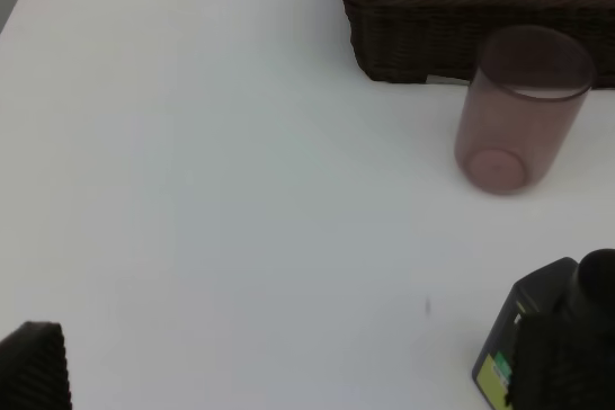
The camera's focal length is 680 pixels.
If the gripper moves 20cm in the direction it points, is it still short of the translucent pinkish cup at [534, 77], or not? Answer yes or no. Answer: Yes
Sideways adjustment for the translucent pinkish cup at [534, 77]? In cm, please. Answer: Right: 15.2cm
